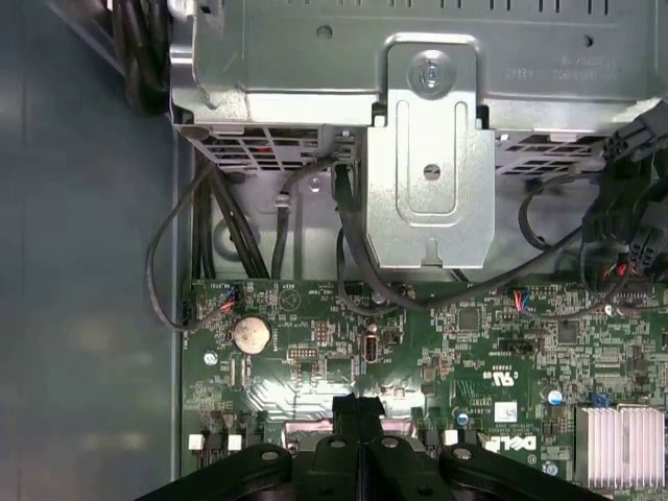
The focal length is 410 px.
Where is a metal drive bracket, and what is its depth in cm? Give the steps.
Position in the image: (430, 150)
Edge pixels: (430, 36), (430, 265)
Apparent size = 265 - 36 = 229 px
Physical size: about 8.7 cm
Distance = focal length * physical size / apparent size = 410 * 8.7 / 229 = 15.6 cm
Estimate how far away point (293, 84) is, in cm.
15.3
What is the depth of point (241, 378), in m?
0.234
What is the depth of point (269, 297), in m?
0.234
